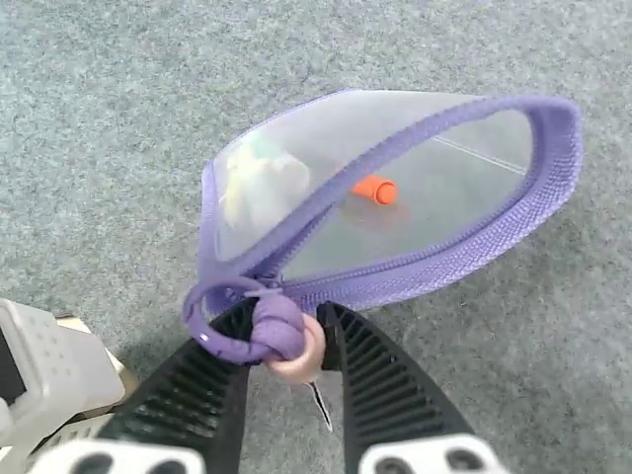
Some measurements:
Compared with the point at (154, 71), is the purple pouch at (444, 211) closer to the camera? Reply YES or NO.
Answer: YES
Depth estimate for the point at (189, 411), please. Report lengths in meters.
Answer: 0.089
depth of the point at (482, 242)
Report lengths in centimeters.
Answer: 16.4
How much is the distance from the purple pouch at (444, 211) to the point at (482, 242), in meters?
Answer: 0.126
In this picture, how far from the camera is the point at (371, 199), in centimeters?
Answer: 28.8
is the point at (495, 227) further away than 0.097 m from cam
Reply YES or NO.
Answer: YES
